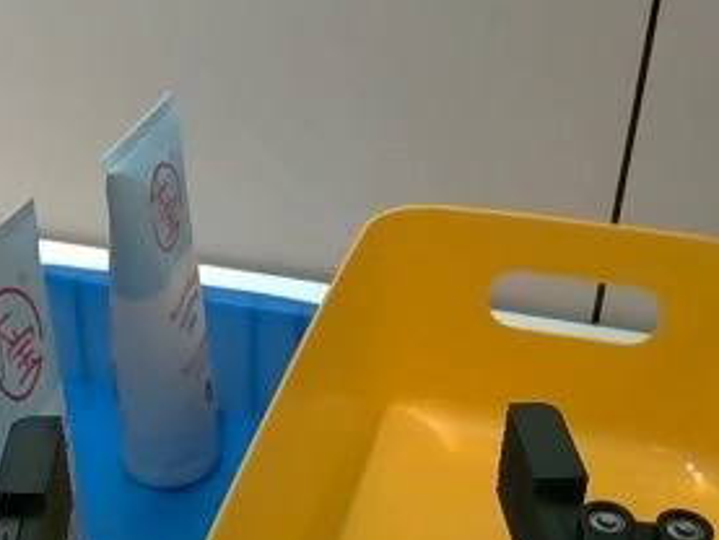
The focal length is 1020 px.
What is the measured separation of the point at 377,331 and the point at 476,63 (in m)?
0.184

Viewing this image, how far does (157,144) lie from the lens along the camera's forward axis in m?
0.400

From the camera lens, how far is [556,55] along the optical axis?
590mm

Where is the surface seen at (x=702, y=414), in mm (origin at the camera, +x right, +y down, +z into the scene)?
(158, 68, 490)

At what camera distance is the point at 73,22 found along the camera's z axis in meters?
0.622

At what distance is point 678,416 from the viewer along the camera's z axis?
0.498 meters

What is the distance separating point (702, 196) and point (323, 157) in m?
0.222

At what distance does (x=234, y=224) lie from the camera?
0.666 m

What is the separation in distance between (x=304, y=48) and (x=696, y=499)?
32.7cm

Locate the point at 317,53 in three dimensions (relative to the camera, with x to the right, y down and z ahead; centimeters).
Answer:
(-2.6, -12.7, 60.9)

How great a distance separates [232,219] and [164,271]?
10.07 inches

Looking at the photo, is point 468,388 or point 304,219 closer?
point 468,388

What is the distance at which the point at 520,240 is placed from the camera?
0.480m

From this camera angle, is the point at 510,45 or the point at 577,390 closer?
the point at 577,390

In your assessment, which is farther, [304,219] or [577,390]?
[304,219]

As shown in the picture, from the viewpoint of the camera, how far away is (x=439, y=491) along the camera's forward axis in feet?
1.610

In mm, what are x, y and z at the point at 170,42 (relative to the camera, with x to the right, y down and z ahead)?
(-116, -138, 619)

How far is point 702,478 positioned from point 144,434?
10.24 inches

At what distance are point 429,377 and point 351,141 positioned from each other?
0.172m

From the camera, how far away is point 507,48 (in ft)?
1.940

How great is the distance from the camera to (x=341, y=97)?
61.9cm
